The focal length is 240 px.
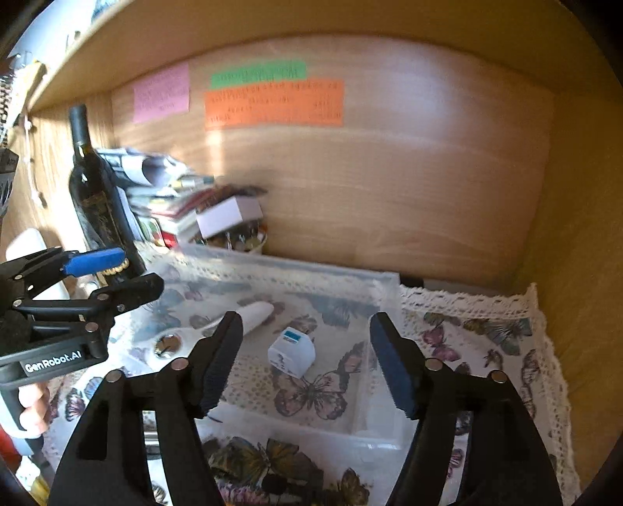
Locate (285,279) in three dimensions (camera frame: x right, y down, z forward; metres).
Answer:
(-0.027, 0.027, 0.314)

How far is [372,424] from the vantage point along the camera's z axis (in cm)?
16.5

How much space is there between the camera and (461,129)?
222 millimetres

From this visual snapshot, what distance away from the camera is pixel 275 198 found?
1.139 feet

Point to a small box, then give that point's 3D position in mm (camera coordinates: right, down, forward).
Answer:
(230, 216), at (-98, -54, 298)

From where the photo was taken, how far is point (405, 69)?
20.3cm

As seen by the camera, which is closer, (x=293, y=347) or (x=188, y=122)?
(x=293, y=347)

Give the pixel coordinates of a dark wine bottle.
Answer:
[97, 195]

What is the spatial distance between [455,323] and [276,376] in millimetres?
221

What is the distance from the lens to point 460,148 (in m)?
0.24

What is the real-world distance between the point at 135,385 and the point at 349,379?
0.19 metres

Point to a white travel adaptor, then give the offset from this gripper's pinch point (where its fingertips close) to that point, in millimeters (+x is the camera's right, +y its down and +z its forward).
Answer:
[292, 352], offset (-12, 43, 63)

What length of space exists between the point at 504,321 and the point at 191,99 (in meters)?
0.56

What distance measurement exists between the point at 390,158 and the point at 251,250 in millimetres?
219

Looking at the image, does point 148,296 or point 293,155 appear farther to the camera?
point 293,155

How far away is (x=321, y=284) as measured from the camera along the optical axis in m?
0.31

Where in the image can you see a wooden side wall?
(576, 234)

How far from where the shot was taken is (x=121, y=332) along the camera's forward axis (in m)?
0.23

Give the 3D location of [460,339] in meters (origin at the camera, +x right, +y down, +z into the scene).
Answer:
(0.183, 0.096, 0.231)

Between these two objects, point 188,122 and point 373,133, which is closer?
point 373,133

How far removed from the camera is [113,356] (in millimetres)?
196

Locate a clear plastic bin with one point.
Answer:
(386, 284)
